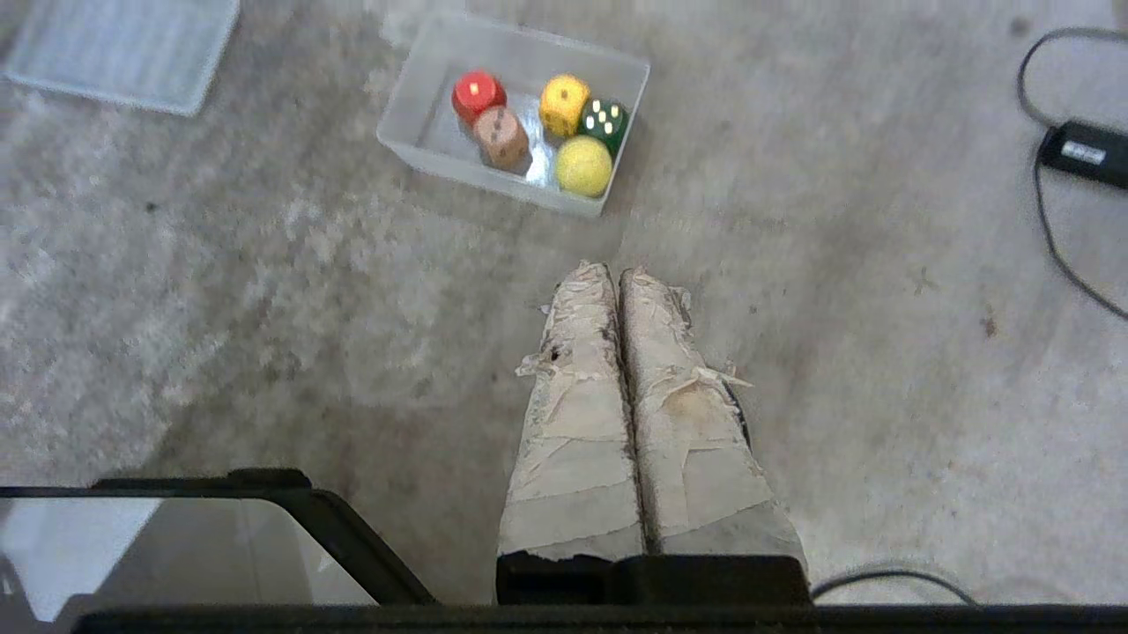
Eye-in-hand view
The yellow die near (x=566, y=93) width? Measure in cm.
4.8 centimetres
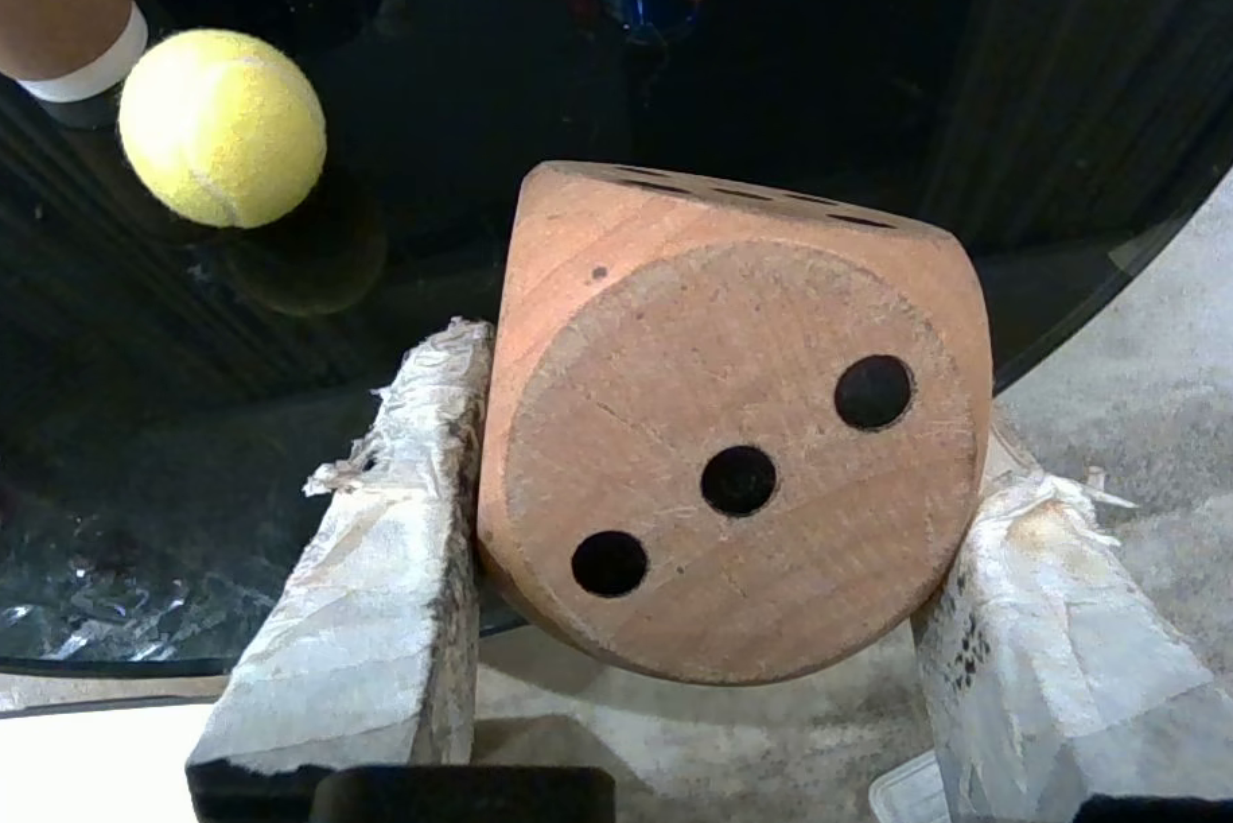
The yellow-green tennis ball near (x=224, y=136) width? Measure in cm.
6.5 centimetres
